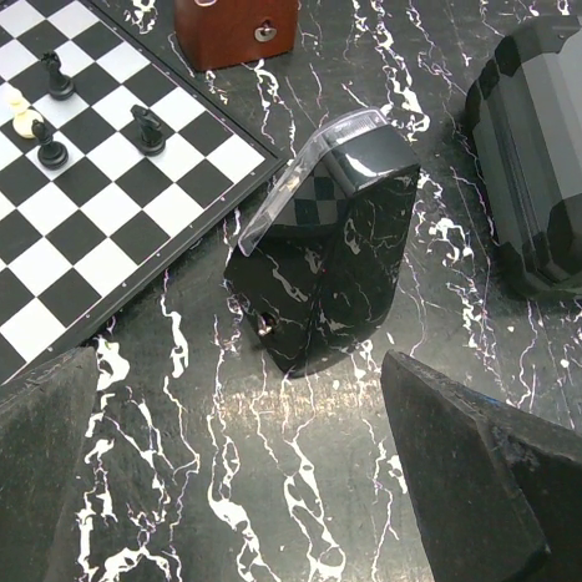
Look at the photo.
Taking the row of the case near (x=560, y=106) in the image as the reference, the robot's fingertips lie below it.
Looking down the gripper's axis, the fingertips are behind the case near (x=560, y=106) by 25.0cm.
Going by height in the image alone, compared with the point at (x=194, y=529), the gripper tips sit higher.
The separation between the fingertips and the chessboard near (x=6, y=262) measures 29.3cm.
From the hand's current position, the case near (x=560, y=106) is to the right.
